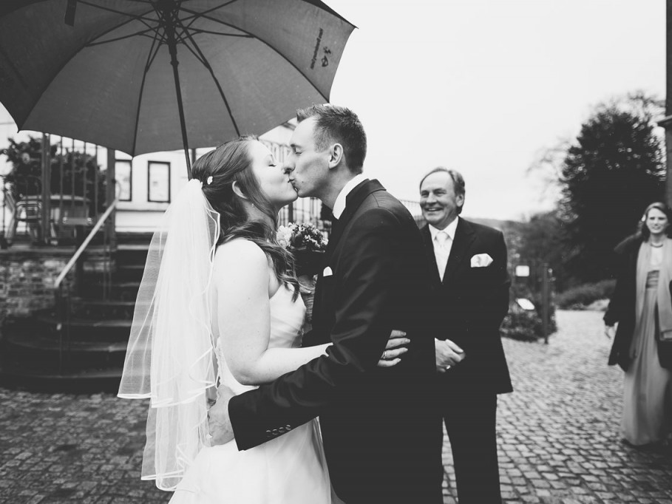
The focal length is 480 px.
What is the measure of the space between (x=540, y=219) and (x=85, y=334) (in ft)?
125

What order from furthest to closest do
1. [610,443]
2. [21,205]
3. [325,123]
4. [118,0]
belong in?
[21,205], [610,443], [118,0], [325,123]

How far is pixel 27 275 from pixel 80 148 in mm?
3514

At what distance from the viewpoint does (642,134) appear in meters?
29.6

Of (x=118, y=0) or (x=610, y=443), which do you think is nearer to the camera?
(x=118, y=0)

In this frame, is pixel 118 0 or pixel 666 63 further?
pixel 666 63

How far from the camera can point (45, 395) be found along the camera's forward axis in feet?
19.1

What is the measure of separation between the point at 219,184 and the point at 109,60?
1.33 m

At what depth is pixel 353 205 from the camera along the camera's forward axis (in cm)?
185

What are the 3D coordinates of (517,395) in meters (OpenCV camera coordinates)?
(2.44, 1.94, 6.46)

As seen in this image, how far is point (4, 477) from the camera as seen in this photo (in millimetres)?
3715

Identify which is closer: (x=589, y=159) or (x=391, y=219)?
(x=391, y=219)

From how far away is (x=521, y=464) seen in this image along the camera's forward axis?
13.6ft

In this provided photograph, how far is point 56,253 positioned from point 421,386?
8.11 m

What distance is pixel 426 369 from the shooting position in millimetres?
1906

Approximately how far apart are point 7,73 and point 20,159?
8140 mm

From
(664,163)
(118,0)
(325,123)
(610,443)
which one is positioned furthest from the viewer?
(664,163)

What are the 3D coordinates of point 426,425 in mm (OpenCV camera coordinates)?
(357, 680, 1884)

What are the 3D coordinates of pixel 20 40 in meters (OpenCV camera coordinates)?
(-1.55, -1.04, 2.36)

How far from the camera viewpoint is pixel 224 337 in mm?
1734

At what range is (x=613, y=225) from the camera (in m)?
29.9

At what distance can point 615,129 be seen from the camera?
30334 millimetres

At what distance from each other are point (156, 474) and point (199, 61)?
232 centimetres
